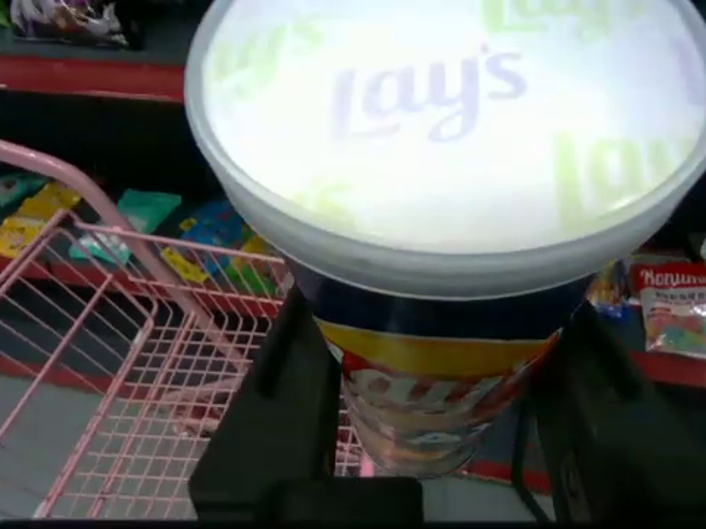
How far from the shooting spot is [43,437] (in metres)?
1.353

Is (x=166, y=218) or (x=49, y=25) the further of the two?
(x=166, y=218)

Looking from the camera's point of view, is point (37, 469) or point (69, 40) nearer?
point (69, 40)

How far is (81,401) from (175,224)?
2.318 feet

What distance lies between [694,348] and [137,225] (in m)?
1.009

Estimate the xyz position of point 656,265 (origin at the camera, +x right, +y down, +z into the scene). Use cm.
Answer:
(53.0, 0.2, 78.6)

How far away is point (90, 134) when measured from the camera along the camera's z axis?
109.4 cm

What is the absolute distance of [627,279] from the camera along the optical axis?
787mm

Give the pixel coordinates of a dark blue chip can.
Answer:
(424, 385)

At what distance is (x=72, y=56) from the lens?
65.7 cm

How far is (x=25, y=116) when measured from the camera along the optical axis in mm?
1113

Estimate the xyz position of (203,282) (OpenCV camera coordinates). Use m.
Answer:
(-0.266, 0.035, 0.889)

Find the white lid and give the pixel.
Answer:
(455,132)

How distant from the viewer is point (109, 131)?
107.3cm

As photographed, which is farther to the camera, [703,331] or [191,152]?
[191,152]

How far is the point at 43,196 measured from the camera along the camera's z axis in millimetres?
1123

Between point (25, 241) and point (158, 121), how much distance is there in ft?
1.214

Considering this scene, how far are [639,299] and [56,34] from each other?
0.945m

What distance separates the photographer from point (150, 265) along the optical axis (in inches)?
28.00
